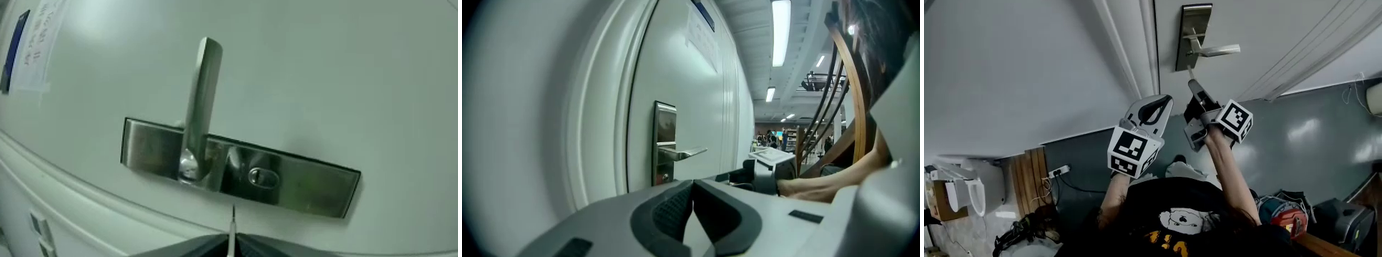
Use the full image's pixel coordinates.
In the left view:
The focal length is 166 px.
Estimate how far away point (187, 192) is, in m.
0.216
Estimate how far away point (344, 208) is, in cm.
18.9
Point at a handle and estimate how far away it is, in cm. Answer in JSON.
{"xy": [202, 100], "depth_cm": 13.3}
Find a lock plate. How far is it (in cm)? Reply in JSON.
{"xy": [321, 188], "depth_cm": 18.7}
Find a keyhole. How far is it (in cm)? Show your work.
Position in the image: (263, 176)
Opposite edges: (247, 174), (278, 182)
Size in pixels = sqrt((278 - 247)^2 + (182 - 174)^2) = 32 px
Physical size ≈ 3.7 cm
Depth = focal length * physical size / size in pixels = 166 * 3.7 / 32 = 19.2 cm
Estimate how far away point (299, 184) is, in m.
0.189
